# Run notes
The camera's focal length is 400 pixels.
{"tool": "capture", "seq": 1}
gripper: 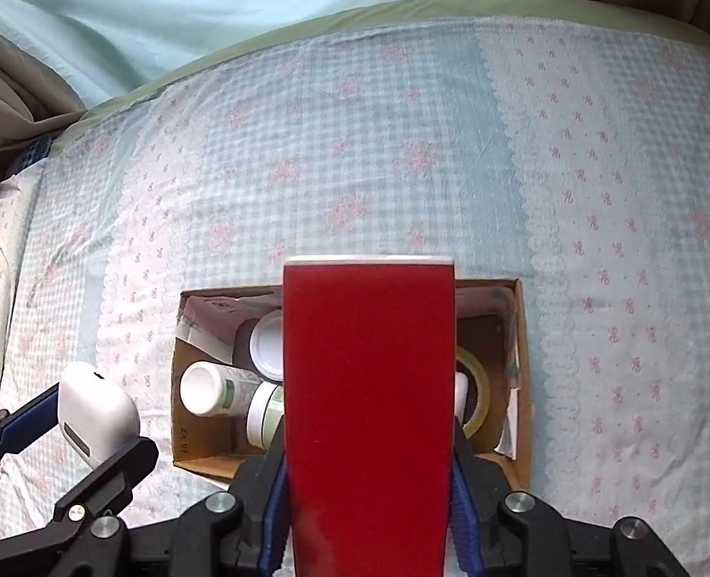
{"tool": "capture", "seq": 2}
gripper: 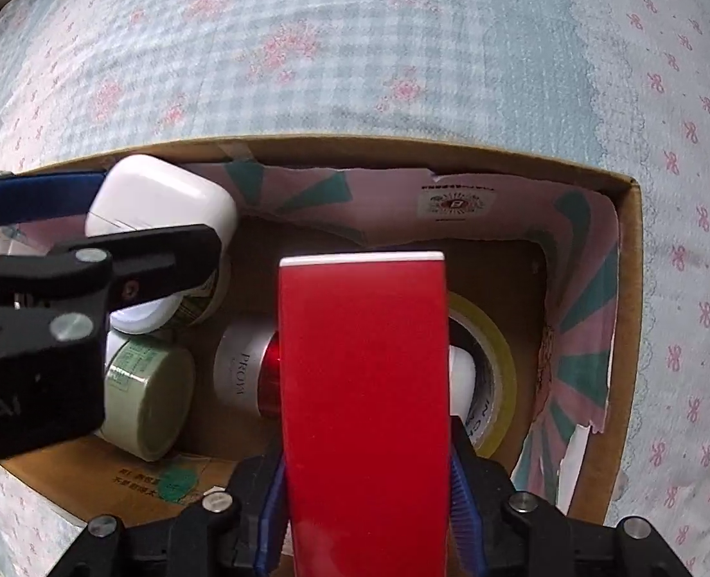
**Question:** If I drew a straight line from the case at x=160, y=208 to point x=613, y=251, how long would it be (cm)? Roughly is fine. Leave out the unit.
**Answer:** 15

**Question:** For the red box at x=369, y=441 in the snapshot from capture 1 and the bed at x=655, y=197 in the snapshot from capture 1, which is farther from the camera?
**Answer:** bed

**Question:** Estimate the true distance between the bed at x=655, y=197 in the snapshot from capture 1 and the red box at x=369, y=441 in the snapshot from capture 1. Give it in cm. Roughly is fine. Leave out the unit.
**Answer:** 45

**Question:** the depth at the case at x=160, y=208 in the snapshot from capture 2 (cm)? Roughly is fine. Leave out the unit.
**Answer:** 12

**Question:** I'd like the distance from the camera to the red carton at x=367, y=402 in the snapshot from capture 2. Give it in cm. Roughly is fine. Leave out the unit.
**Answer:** 8

